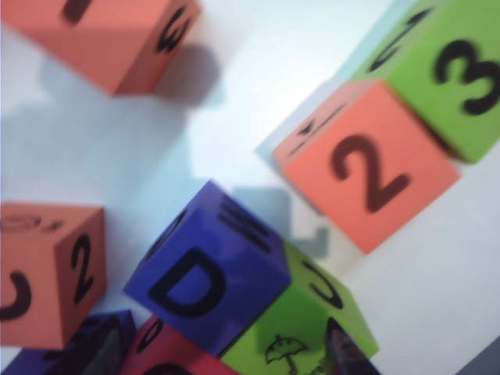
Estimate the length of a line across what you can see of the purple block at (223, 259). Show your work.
True span ≈ 6.4 cm
Edges: (172, 325), (256, 218)
Span in pixels = sqrt((256 - 172)^2 + (325 - 218)^2) = 136 px
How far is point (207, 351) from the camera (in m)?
0.15
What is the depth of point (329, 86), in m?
0.17
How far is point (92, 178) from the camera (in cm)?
18.4
